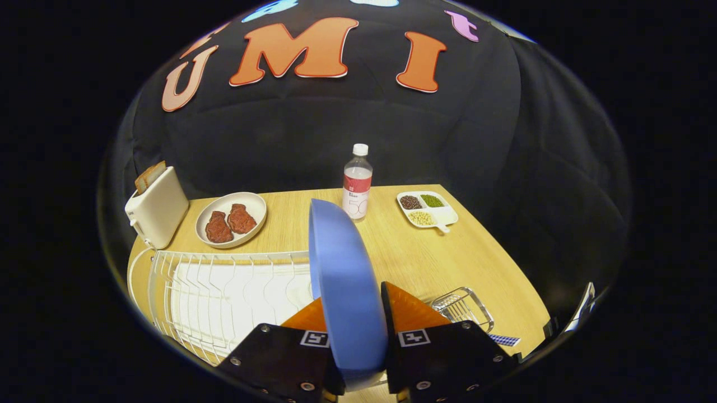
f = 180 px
What is the distance between the camera and the point at (x=385, y=121) in centimetres? Digits only. 47.4
Which one's nearer, the point at (x=501, y=208) or the point at (x=369, y=168)? point at (x=369, y=168)
What's the camera's distance to the point at (x=419, y=172) in centimetres? Digits only. 62.7
Compute the norm of the vector from the point at (x=279, y=277) to the point at (x=419, y=172). I need it in centimetres. Digits only. 57.4
Please compare the point at (x=279, y=277) and the point at (x=441, y=229) and say which is nearer to the camera. point at (x=279, y=277)
